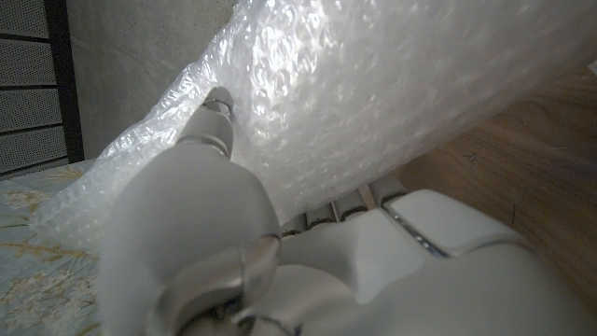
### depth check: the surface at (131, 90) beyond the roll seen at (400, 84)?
Yep

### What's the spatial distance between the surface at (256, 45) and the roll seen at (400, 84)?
67 mm

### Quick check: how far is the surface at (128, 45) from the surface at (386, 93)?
1351 mm

